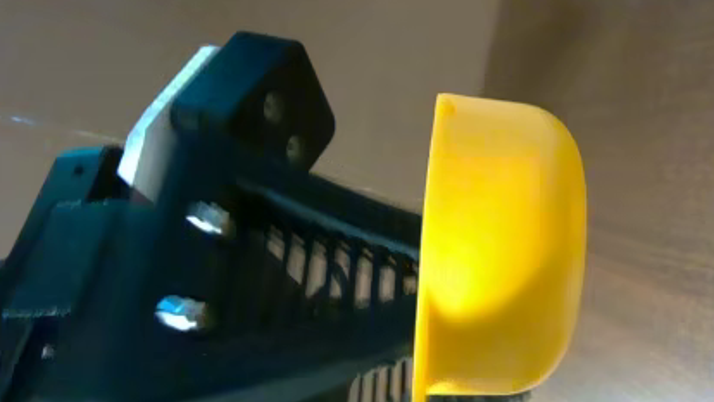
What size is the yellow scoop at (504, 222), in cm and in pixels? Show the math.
Physical size: about 5.4 cm
Endpoints: (492, 394), (513, 104)
Size in pixels = sqrt((513 - 492)^2 + (394 - 104)^2) = 291 px
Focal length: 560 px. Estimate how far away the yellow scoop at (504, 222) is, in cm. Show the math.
Distance = focal length * physical size / size in pixels = 560 * 5.4 / 291 = 10.4 cm
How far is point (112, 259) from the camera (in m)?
0.11
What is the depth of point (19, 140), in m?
0.78
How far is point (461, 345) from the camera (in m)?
0.10
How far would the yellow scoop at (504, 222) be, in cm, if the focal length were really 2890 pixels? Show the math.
Distance = focal length * physical size / size in pixels = 2890 * 5.4 / 291 = 53.6 cm
